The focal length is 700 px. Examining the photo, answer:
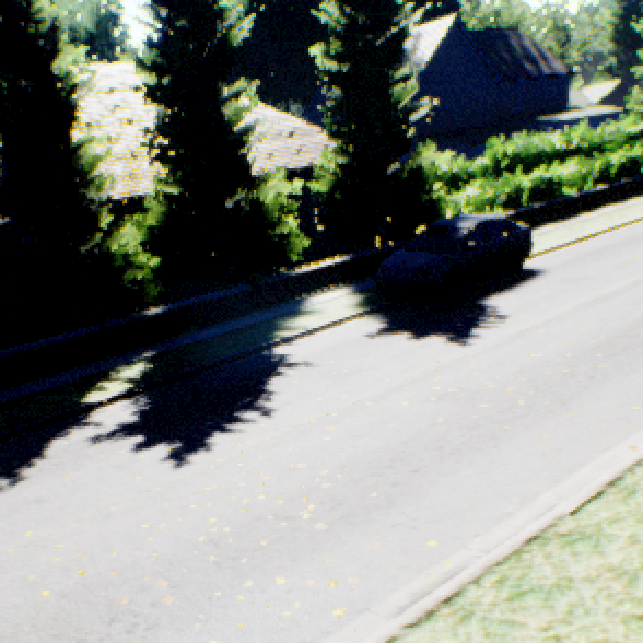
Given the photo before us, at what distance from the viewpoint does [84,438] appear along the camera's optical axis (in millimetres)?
11254

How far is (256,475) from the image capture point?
8.91 metres

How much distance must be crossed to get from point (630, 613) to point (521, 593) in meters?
0.82

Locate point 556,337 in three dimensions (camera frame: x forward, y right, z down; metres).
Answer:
(13.40, 4.27, 0.42)

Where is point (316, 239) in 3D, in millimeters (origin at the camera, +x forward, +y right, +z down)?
(26312, -297, -2733)

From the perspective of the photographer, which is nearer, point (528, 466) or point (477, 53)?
point (528, 466)

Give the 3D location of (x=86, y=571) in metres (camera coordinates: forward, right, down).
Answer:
(6.96, -2.52, 2.67)

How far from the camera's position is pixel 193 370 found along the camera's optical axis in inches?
563

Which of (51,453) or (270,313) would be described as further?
(270,313)

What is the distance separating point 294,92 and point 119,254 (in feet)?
186

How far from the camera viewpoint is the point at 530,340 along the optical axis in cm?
1348

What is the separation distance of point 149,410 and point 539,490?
23.6ft

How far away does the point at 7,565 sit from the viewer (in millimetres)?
7279

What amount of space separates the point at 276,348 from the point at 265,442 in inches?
222

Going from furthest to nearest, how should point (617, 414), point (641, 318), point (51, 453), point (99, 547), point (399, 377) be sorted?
point (641, 318), point (399, 377), point (51, 453), point (617, 414), point (99, 547)

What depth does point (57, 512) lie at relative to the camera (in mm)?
8490

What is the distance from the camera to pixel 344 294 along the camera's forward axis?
20.2 meters

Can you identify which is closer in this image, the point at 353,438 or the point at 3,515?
the point at 3,515

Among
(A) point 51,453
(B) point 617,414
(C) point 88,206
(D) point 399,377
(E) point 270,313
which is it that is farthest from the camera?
(E) point 270,313

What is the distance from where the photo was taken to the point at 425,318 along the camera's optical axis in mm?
16400

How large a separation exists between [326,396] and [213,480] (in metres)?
3.28

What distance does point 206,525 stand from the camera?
768 centimetres

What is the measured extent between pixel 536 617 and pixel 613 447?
3749 millimetres
